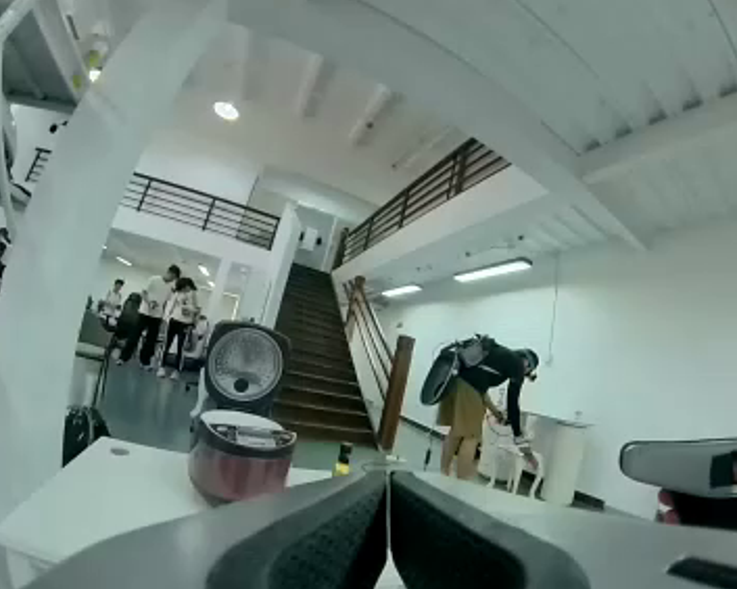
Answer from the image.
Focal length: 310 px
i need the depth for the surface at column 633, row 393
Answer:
7 ft.
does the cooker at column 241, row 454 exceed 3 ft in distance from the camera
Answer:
Nope.
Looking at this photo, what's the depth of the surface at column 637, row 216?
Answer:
7 ft.
